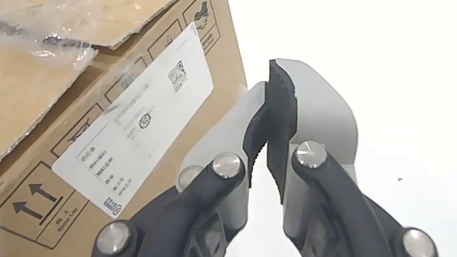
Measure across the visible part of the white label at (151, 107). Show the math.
True span ≈ 12.0 cm
Edges: (82, 194), (201, 47)
Apparent span = √((201 − 82)² + (194 − 47)²) = 189 px
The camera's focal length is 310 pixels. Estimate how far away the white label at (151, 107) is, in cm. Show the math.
Distance from the camera = focal length × true span ÷ apparent span = 310 × 12.0 ÷ 189 = 19.7 cm
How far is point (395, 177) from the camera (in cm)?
28.0
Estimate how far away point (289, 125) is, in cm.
10.7
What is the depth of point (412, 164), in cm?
28.6
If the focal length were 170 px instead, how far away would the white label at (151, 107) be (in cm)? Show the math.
Distance from the camera = focal length × true span ÷ apparent span = 170 × 12.0 ÷ 189 = 10.8 cm
